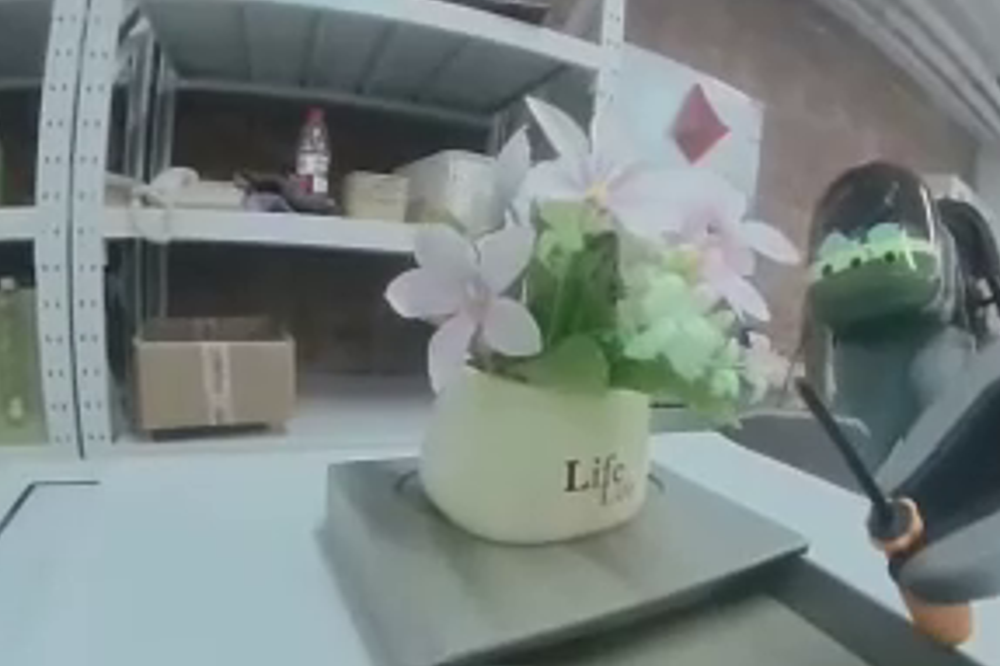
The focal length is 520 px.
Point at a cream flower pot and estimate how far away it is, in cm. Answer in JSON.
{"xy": [527, 465], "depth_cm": 23.5}
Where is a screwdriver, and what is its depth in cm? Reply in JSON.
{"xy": [893, 521], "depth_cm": 15.3}
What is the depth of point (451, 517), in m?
0.26
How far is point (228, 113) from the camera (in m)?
1.19
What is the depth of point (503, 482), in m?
0.24
